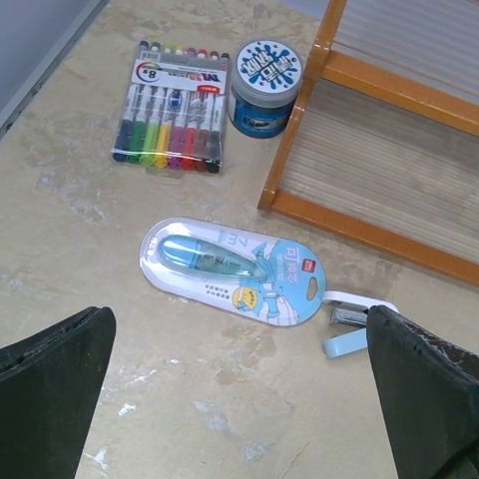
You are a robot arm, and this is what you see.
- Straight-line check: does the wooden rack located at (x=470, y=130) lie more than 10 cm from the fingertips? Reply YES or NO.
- YES.
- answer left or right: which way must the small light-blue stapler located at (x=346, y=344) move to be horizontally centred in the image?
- Left.
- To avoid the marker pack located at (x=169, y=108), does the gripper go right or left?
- Right.
